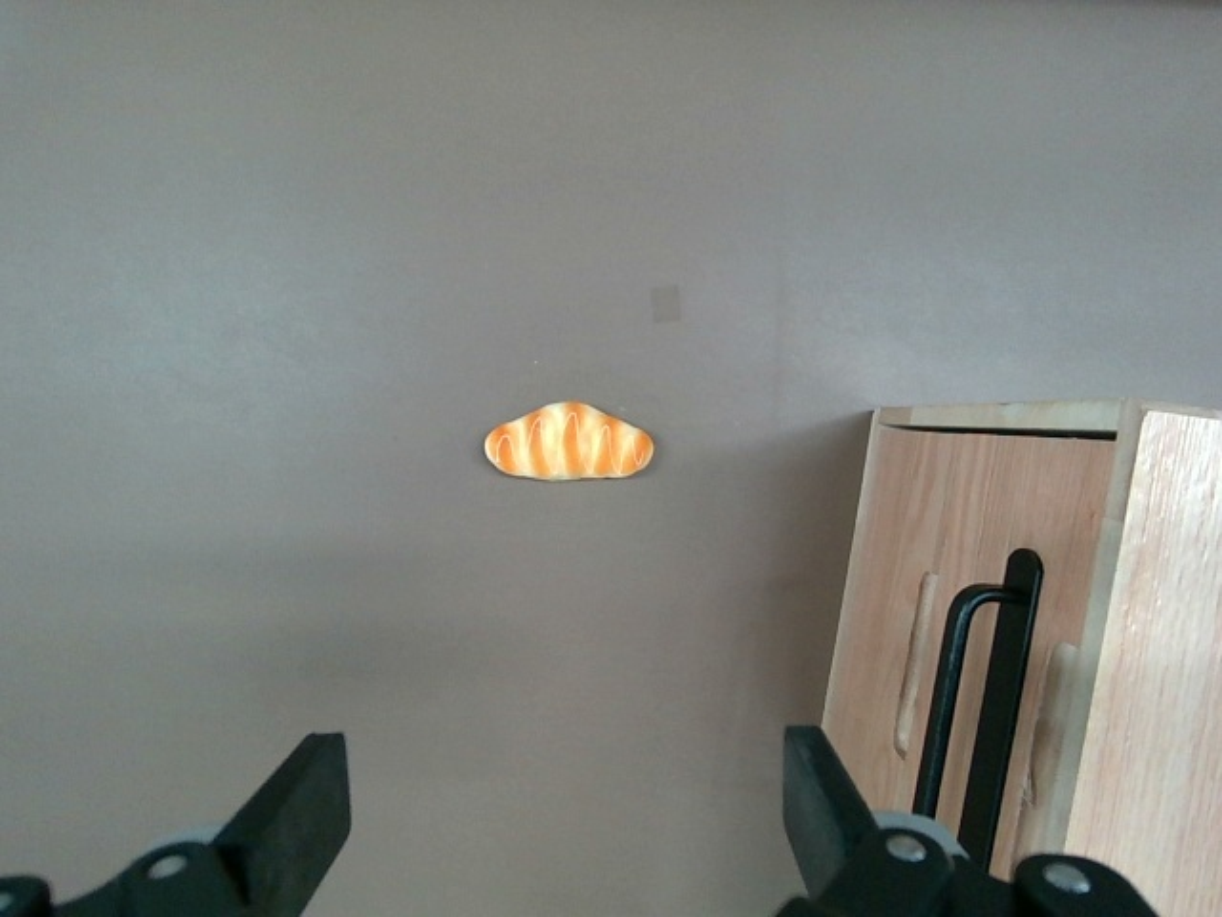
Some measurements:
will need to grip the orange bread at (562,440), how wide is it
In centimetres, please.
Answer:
6.1cm
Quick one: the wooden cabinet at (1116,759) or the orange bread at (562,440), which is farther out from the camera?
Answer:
the orange bread
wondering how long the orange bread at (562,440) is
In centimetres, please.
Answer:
13.4cm
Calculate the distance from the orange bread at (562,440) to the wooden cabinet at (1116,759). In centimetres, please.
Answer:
40.2cm
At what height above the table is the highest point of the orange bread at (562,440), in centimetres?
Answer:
3.8cm
